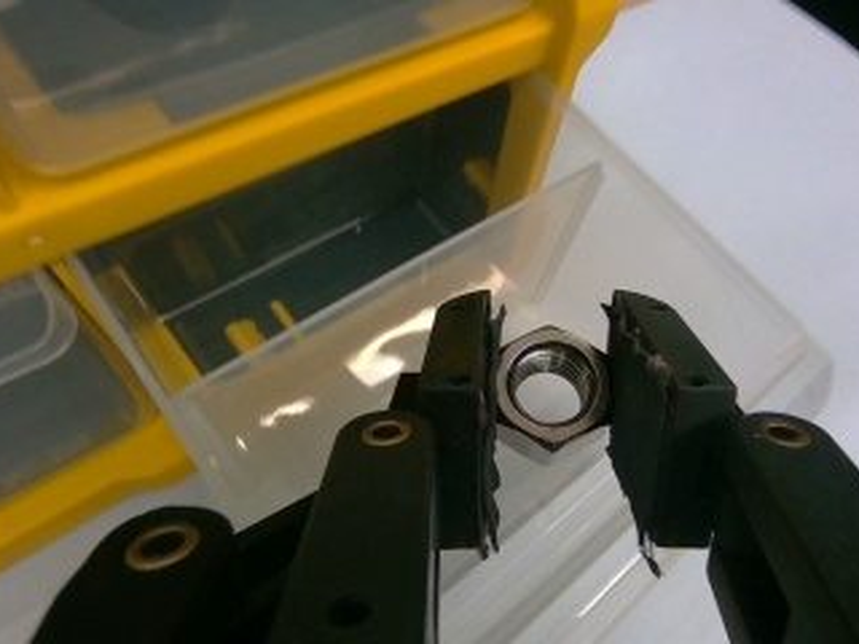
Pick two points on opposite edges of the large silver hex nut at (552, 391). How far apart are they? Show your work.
Actual size ≈ 1.9 cm
Opposite edges: (552, 328), (552, 449)
Size in the image = 449 - 328 = 121 px
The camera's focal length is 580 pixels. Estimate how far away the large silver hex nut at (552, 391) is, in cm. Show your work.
Distance = focal length * actual size / size in the image = 580 * 1.9 / 121 = 9.1 cm
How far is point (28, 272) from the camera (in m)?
0.104
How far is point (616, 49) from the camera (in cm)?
34.4
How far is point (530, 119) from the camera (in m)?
0.164
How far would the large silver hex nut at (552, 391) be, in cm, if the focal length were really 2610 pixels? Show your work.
Distance = focal length * actual size / size in the image = 2610 * 1.9 / 121 = 41.0 cm
